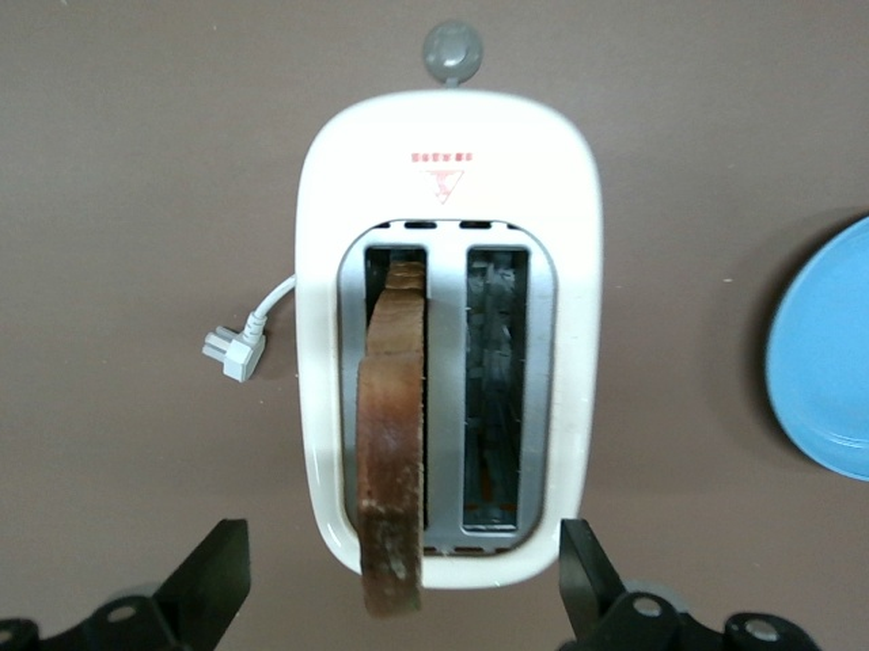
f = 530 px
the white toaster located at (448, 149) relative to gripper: 1 centimetre right, 13 centimetres up, 5 centimetres forward
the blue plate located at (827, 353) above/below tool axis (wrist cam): 3 centimetres up
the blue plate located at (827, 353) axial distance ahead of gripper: 21 centimetres
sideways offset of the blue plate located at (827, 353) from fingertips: 29 centimetres right
